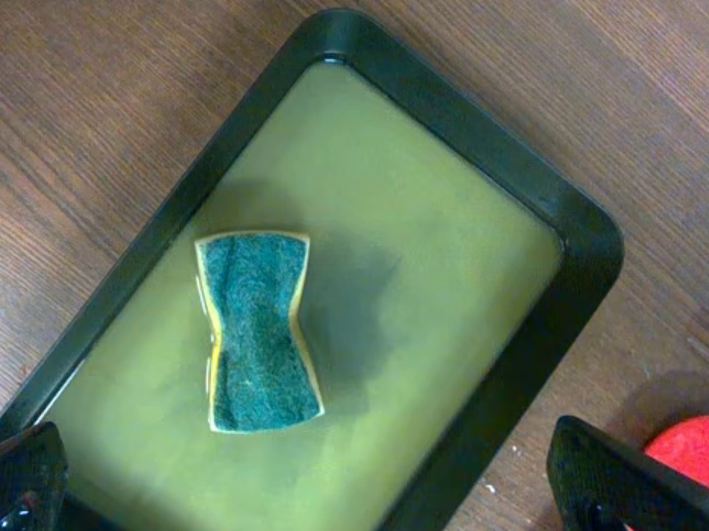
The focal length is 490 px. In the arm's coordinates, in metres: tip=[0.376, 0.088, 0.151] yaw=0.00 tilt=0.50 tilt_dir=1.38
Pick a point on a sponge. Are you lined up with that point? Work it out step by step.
Sponge: at (264, 389)
Spot straight below the gripper: (278, 355)
Gap right in the image ≈ -0.006 m
Gap up in the image ≈ -0.014 m
Image right, in the arm's axes = (cos(yaw), sin(yaw)) = (cos(0.00), sin(0.00)) = (1.000, 0.000)
Image up, in the arm's axes = (-sin(yaw), cos(yaw)) = (0.000, 1.000)
Move = gap right · image right + gap up · image up = -0.006 · (1.000, 0.000) + (-0.014) · (0.000, 1.000) = (-0.006, -0.014) m
Goal = tip + move = (0.376, 0.088) + (-0.006, -0.014) = (0.370, 0.074) m
Distance to move = √((-0.006)² + (-0.014)²) = 0.015 m
Lined up (within 0.02 m)? 0.015 < 0.02, so yes
